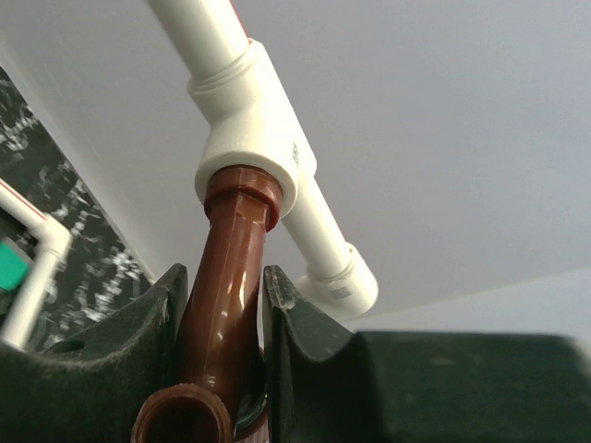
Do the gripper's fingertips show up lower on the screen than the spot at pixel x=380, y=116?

Yes.

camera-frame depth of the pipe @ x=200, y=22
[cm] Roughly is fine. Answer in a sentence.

The pipe @ x=200, y=22 sits about 13 centimeters away.

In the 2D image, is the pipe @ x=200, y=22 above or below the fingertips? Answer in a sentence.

The pipe @ x=200, y=22 appears above the fingertips in the 2D image.

